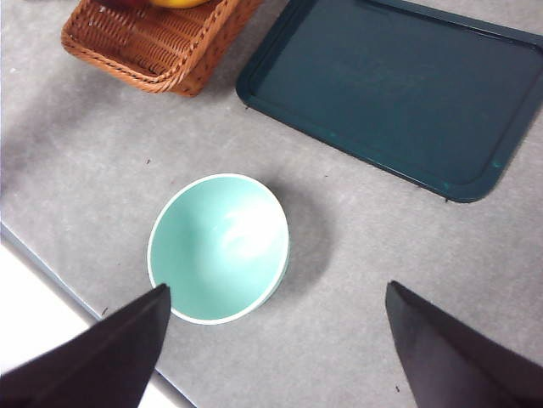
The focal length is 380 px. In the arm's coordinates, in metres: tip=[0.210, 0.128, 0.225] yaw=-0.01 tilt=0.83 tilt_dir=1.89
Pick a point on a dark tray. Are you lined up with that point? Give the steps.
Dark tray: pixel (394, 94)
Spot straight below the gripper: (362, 338)
Error right in the picture ≈ 0.048 m
Error up in the picture ≈ 0.211 m
Picture right, in the arm's axes = (cos(yaw), sin(yaw)) = (cos(-0.01), sin(-0.01)) = (1.000, -0.010)
Picture up, in the arm's axes = (-sin(yaw), cos(yaw)) = (0.010, 1.000)
Move = error right × picture right + error up × picture up = 0.048 × (1.000, -0.010) + 0.211 × (0.010, 1.000) = (0.050, 0.211) m
Target = tip + move = (0.210, 0.128) + (0.050, 0.211) = (0.260, 0.339) m
Length of the move = √(0.050² + 0.211²) = 0.217 m
Lined up (within 0.02 m)? 0.217 ≥ 0.02, so no
